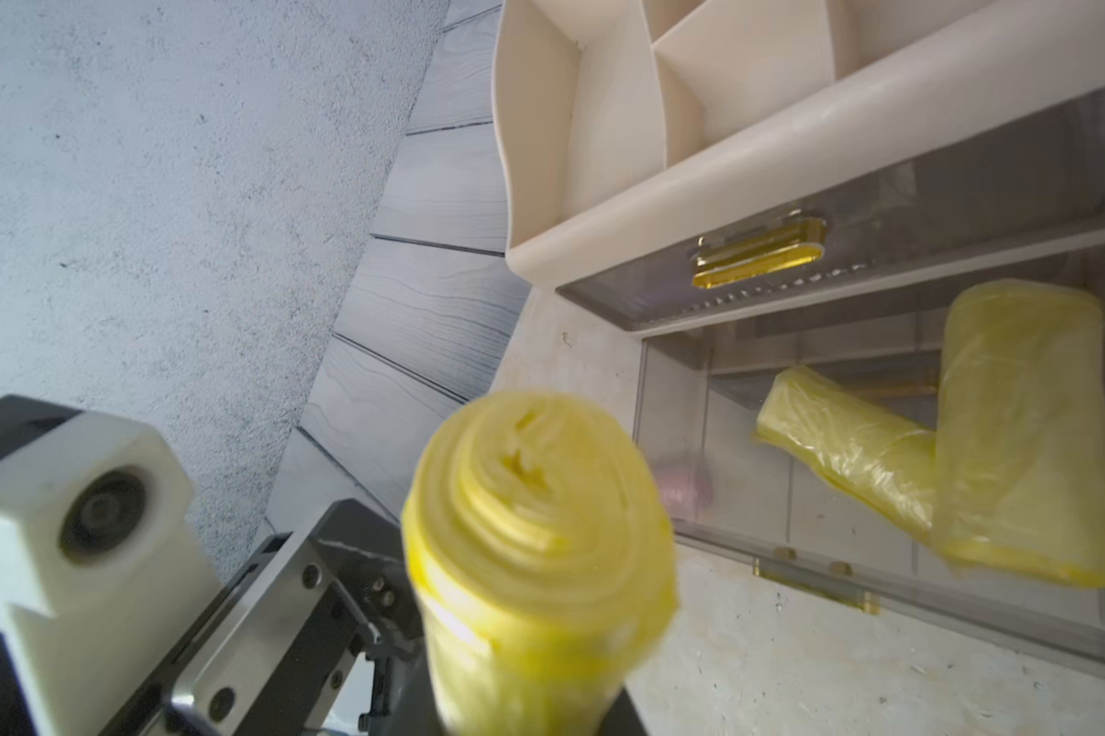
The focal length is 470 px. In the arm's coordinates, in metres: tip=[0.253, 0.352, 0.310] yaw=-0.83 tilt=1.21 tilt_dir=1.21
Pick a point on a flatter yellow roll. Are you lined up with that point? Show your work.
Flatter yellow roll: pixel (1024, 514)
Going straight down, the gripper lands at: (930, 630)
Offset right in the picture ≈ 0.065 m
Offset up in the picture ≈ 0.031 m
Picture right, in the arm's axes = (cos(yaw), sin(yaw)) = (cos(-0.83), sin(-0.83)) = (0.675, -0.738)
Picture up, in the arm's axes = (-sin(yaw), cos(yaw)) = (0.738, 0.675)
Move = offset right · picture right + offset up · picture up = 0.065 · (0.675, -0.738) + 0.031 · (0.738, 0.675) = (0.067, -0.027) m
Goal = tip + move = (0.253, 0.352) + (0.067, -0.027) = (0.320, 0.325) m
Length of the move = √(0.067² + (-0.027)²) = 0.072 m
Lined up (within 0.02 m)? 0.072 ≥ 0.02, so no
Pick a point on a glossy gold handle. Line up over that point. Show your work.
Glossy gold handle: pixel (773, 251)
Going straight down, the gripper lands at: (930, 630)
Offset right in the picture ≈ 0.039 m (measured parallel to the ground, though from here the point appears left of the landing spot)
Offset up in the picture ≈ 0.112 m
Picture right, in the arm's axes = (cos(yaw), sin(yaw)) = (cos(-0.83), sin(-0.83)) = (0.675, -0.738)
Picture up, in the arm's axes = (-sin(yaw), cos(yaw)) = (0.738, 0.675)
Move = offset right · picture right + offset up · picture up = 0.039 · (0.675, -0.738) + 0.112 · (0.738, 0.675) = (0.109, 0.047) m
Goal = tip + move = (0.253, 0.352) + (0.109, 0.047) = (0.362, 0.399) m
Length of the move = √(0.109² + 0.047²) = 0.119 m
Lined up before moving (within 0.02 m)? 0.119 ≥ 0.02, so no
